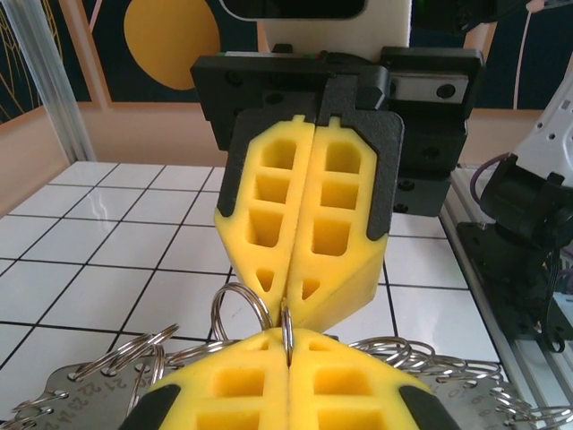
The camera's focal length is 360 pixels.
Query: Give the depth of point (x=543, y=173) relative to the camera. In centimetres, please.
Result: 34.3
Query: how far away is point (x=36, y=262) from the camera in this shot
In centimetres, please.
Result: 48.3
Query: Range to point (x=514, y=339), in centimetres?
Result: 37.1
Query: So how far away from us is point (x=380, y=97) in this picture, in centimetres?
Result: 10.8
